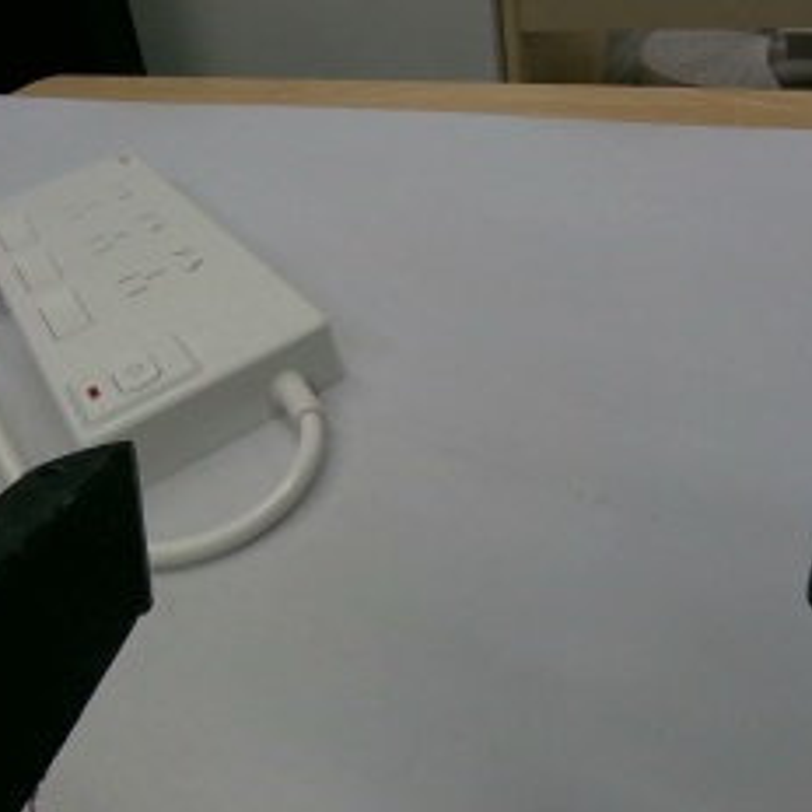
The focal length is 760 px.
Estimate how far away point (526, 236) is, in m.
0.309
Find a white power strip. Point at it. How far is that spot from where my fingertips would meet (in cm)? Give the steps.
Where the fingertips would meet: pixel (471, 463), depth ~ 11.2 cm
White power strip: pixel (169, 323), depth ~ 25.7 cm
Forward = object depth - fingertip depth = 25.7 - 11.2 = 14.5 cm
Right of the fingertips ~ -9.1 cm
Down from the fingertips ~ -3.9 cm
Total distance = sqrt(forward**2 + right**2 + down**2) = sqrt(14.5**2 + (-9.1)**2 + (-3.9)**2) = 17.6 cm
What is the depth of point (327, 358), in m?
0.252
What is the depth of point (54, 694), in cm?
7.4
